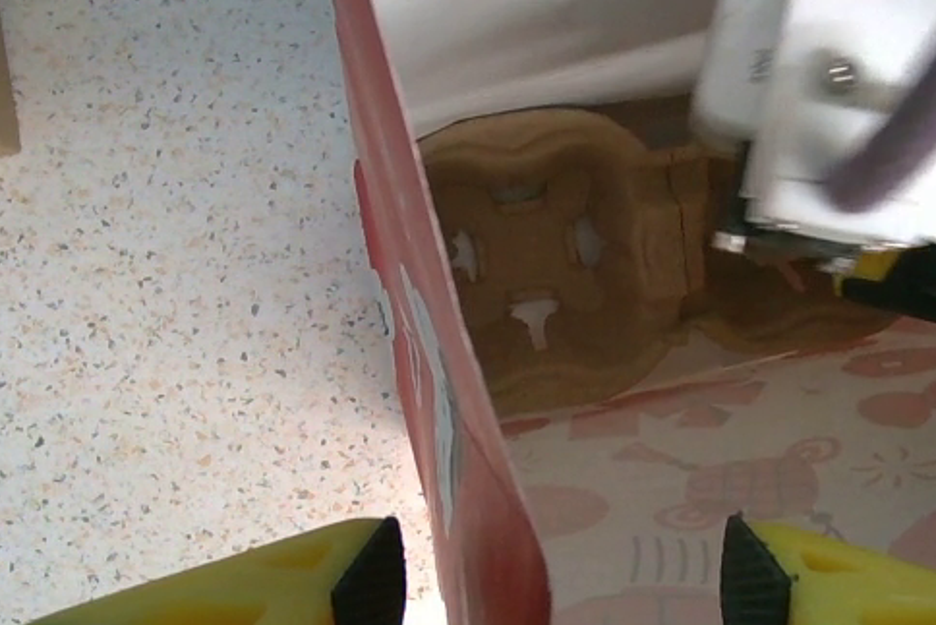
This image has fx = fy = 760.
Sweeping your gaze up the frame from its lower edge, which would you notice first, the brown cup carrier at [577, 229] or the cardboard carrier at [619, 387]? the cardboard carrier
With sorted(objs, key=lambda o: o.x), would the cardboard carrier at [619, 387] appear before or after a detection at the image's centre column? after
